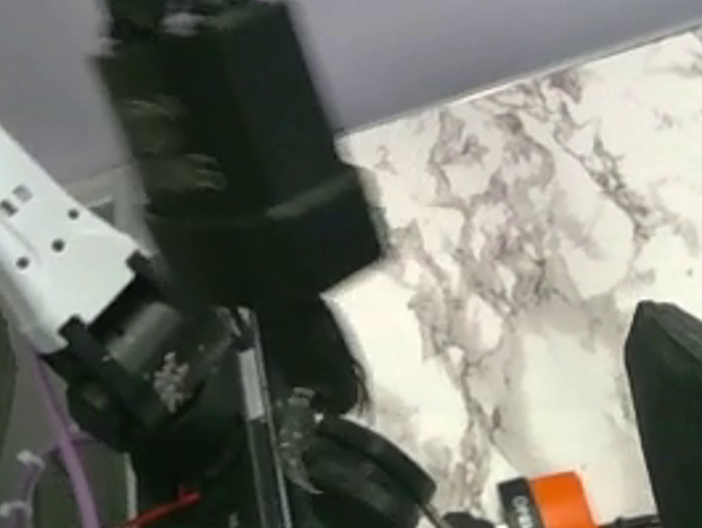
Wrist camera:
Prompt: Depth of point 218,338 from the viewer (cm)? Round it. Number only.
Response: 55

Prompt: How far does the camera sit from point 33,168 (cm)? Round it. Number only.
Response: 50

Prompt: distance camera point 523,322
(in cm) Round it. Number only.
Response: 63

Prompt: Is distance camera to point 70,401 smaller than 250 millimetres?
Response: no

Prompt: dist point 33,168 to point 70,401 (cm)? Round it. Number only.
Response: 12

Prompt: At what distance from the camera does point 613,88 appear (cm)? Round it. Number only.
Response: 75

